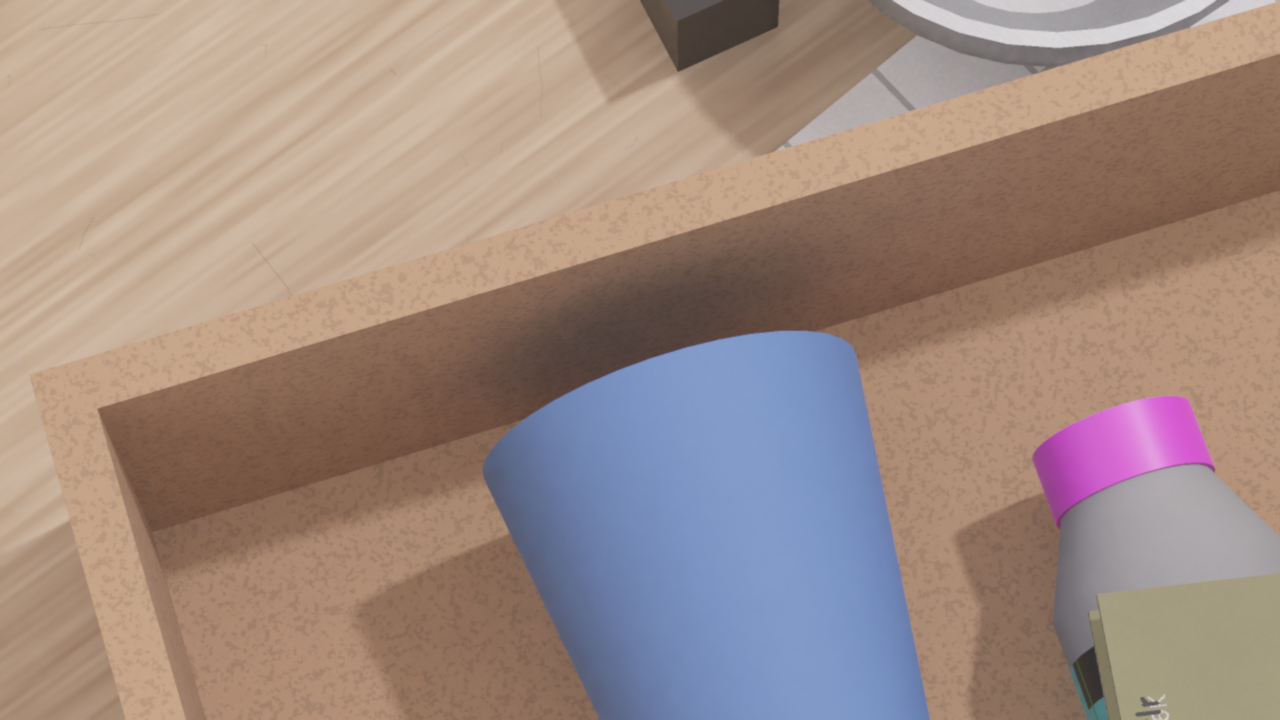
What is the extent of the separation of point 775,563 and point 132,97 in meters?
0.18

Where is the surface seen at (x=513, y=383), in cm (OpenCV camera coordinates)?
(-2.3, 0.4, 72.0)

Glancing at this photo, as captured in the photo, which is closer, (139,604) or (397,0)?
(139,604)

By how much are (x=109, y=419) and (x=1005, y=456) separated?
0.17 metres

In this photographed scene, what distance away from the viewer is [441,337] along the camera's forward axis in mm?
686

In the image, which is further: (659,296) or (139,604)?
(659,296)

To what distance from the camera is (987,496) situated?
2.409 feet

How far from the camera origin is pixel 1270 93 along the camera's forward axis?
701mm

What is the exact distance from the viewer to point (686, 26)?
29.51 inches

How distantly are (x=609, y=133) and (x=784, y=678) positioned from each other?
145mm

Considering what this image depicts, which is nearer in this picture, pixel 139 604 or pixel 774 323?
pixel 139 604

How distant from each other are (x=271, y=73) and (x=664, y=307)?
108 millimetres

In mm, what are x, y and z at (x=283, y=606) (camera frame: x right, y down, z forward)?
(-65, 45, 729)

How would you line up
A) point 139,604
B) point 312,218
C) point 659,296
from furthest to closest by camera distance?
point 312,218
point 659,296
point 139,604

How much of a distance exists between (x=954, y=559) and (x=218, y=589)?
135 mm

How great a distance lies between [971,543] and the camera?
0.73 metres

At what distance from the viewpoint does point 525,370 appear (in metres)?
0.71

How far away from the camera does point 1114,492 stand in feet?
2.29

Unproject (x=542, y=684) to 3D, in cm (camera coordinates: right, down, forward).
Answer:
(-1.8, 5.9, 72.4)

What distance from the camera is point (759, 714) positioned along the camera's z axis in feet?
2.16

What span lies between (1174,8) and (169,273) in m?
0.20

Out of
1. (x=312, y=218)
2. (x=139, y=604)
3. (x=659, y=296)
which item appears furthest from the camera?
(x=312, y=218)

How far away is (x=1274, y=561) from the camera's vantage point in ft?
2.27
